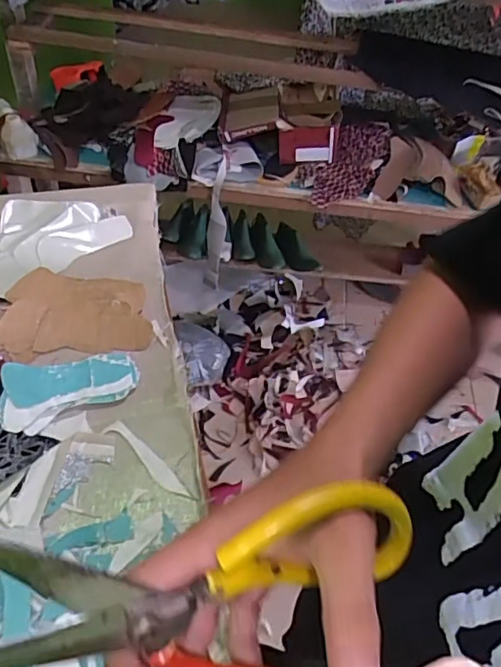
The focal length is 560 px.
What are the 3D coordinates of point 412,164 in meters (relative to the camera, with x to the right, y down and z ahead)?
(0.405, -0.422, 1.340)

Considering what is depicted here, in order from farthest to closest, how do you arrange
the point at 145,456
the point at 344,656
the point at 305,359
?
the point at 305,359, the point at 145,456, the point at 344,656

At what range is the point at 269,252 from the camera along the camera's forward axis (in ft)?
5.573

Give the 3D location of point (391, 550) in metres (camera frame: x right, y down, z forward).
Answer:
(0.069, 0.105, 0.282)

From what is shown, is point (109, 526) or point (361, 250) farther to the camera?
point (361, 250)

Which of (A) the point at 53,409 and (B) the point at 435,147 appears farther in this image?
(B) the point at 435,147

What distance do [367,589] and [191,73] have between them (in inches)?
54.75

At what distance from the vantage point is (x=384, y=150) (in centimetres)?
132.2

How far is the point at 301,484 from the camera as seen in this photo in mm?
283

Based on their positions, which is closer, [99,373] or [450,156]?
[99,373]

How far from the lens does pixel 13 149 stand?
1248mm

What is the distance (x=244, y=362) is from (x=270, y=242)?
38.4cm

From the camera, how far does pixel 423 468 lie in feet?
1.186

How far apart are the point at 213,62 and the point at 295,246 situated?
645mm

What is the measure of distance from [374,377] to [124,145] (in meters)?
1.133

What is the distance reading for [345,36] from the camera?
1293 millimetres

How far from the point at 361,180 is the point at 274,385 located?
2.277 feet

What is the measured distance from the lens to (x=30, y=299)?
833 mm

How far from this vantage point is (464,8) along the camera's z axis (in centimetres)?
122.5

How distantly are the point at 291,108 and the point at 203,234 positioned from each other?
1.495 ft

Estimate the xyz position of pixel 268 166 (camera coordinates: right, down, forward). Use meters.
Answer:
(0.045, -0.411, 1.329)

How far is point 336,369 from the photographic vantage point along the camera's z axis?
69.42 inches

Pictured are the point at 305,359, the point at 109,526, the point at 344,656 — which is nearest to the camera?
the point at 344,656
